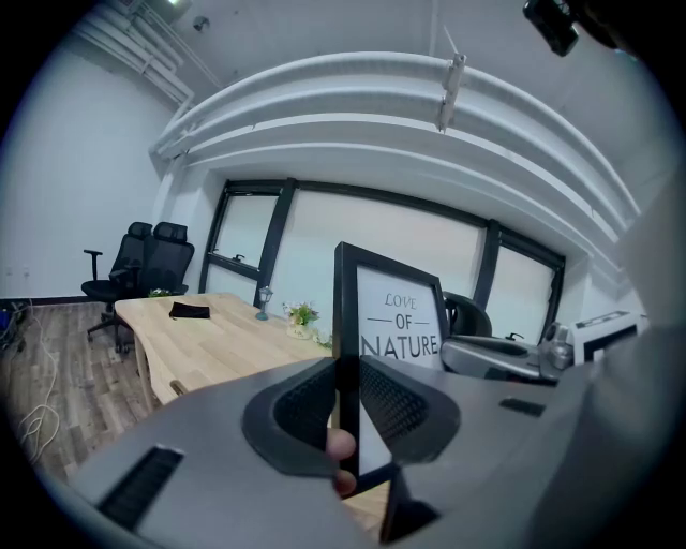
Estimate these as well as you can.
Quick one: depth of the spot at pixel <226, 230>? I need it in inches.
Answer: Approx. 60in
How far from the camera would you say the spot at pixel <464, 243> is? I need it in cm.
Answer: Approx. 103cm
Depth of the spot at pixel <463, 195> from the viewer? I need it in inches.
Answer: Approx. 33in
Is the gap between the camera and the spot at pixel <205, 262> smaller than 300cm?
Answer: Yes
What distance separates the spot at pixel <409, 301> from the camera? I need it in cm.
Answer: Approx. 15cm
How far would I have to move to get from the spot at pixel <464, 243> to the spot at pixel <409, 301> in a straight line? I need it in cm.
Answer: Approx. 123cm
